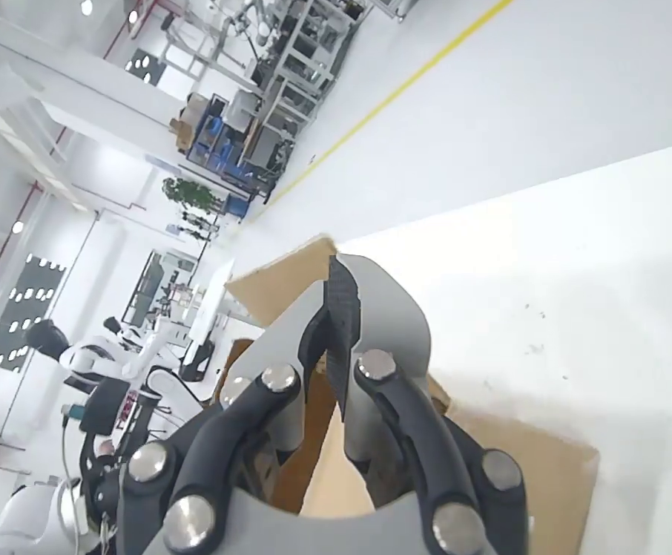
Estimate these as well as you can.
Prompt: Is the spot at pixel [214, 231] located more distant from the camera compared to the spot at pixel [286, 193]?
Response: Yes

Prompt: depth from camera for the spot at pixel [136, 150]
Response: 18.6 ft.

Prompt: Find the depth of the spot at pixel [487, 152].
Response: The spot at pixel [487, 152] sits about 4.8 ft away.

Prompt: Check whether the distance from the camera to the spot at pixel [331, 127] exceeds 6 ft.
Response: Yes

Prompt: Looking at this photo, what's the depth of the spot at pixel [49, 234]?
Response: Close to 22.6 ft.

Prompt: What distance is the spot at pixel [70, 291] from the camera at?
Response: It's 22.4 ft away.

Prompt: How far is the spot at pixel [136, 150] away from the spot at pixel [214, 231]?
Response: My estimate is 7.0 ft.

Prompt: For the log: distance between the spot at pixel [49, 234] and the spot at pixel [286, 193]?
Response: Around 18.4 ft, point to point.

